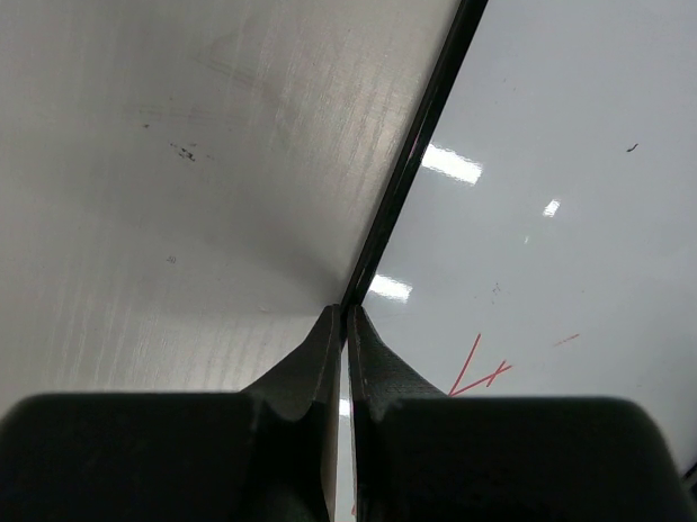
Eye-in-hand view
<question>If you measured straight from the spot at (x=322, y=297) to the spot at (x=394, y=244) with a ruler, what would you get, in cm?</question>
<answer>approx 2.9 centimetres</answer>
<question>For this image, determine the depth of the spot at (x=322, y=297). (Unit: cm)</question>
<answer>About 14.4 centimetres from the camera.</answer>
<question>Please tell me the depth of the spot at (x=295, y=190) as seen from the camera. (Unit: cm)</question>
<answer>Roughly 12.8 centimetres.</answer>
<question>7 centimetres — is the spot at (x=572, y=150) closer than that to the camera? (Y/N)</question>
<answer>N</answer>
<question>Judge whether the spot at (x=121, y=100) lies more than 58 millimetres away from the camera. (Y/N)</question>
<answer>Y</answer>
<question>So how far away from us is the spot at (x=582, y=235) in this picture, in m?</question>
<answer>Estimated at 0.149 metres.</answer>
